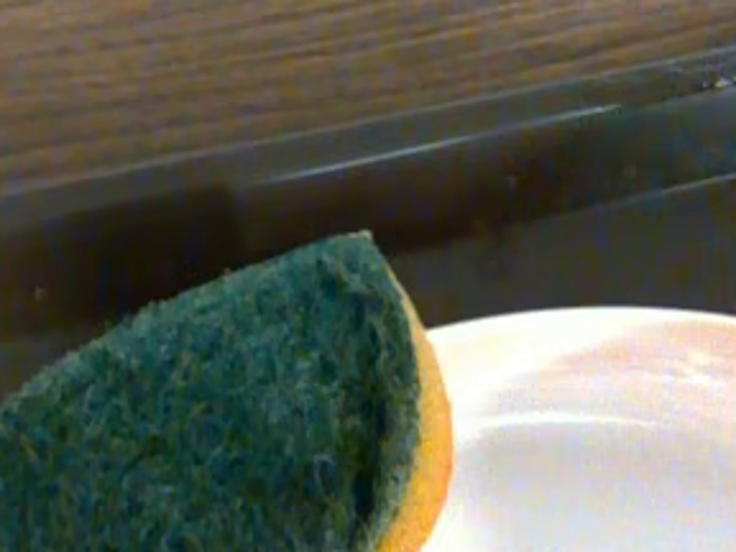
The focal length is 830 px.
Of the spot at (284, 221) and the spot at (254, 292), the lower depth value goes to the spot at (254, 292).
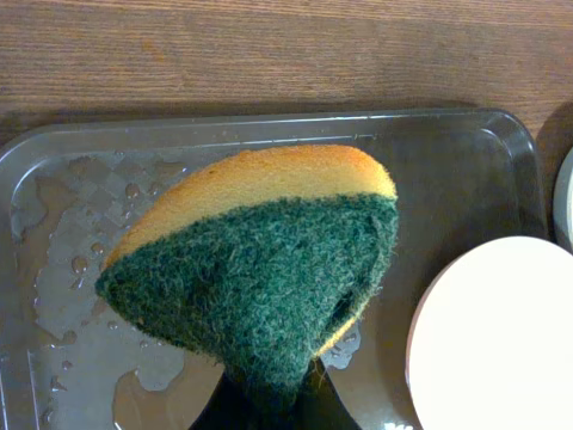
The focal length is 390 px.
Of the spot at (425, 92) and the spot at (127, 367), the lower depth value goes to the spot at (127, 367).
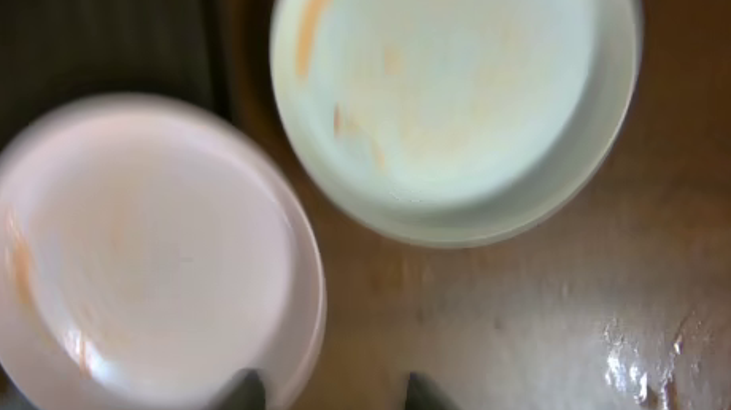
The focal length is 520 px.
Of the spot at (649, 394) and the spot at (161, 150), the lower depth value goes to the spot at (161, 150).
